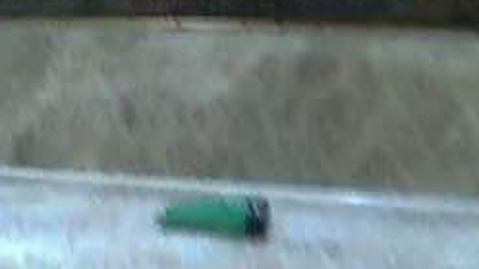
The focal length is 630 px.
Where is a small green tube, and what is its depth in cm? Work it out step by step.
Location: (211, 215)
Opposite edges: (157, 218), (269, 218)
Apparent span = 269 - 157 = 112 px
Real span ≈ 10.0 cm
Depth = focal length × real span / apparent span = 630 × 10.0 / 112 = 56.2 cm
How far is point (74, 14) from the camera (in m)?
0.681
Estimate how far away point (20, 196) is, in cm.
64.5
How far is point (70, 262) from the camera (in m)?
0.498
